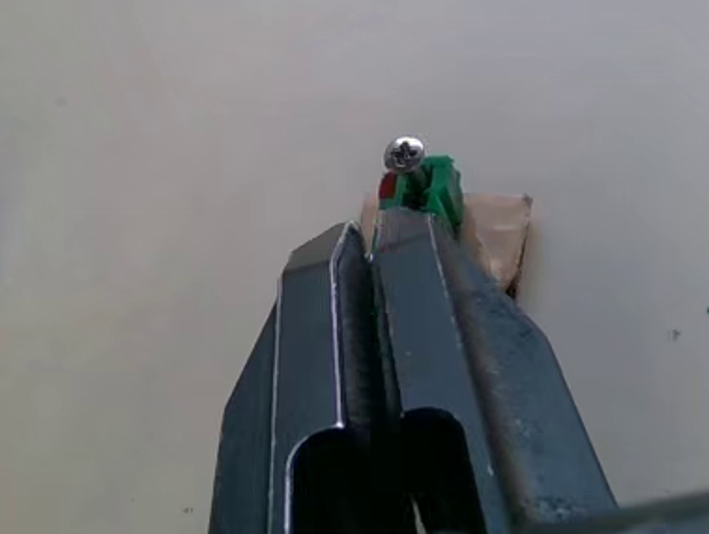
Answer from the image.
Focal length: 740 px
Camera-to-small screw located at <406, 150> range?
About 4.1 inches.
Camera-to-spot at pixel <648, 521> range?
About 2.1 inches.
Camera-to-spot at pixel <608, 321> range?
About 4.2 inches.
